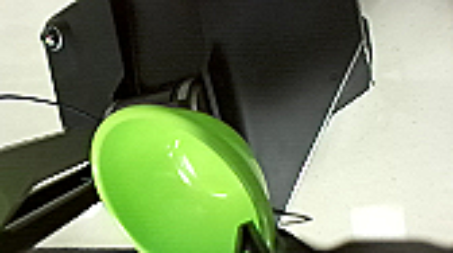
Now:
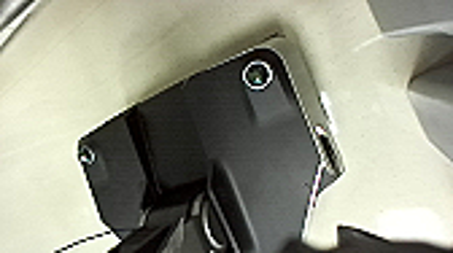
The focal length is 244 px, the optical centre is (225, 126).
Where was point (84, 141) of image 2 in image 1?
[55, 20]
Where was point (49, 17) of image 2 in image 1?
out of view
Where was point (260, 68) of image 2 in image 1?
out of view
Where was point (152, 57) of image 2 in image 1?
out of view
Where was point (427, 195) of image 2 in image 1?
[447, 148]
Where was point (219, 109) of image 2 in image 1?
out of view
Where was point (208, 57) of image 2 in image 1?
out of view
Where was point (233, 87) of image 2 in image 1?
out of view
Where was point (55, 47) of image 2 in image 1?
out of view
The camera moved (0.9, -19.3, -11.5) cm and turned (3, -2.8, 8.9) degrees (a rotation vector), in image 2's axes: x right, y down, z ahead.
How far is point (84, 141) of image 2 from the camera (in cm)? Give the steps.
Match in image 1: (55, 20)
Lens distortion: small
With the camera's turn undone = (55, 20) rotated by (-3, 2.8, -8.9) degrees = (62, 63)
Shift in y = 63 - 141 = -78 px
Pixels from centre = 63 - 126 = -63 px
Depth = (focal length × move down - pixels from centre × move ahead) / shift = (244 × (-19.3) - (-63) × (-11.5)) / (-78) = (-4709.2 - 724.5) / (-78) = -5433.7 / (-78) = 69.7 cm
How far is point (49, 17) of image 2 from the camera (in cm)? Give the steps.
Match in image 1: out of view, so can't triangulate
Estimated depth ≈ 98.2 cm
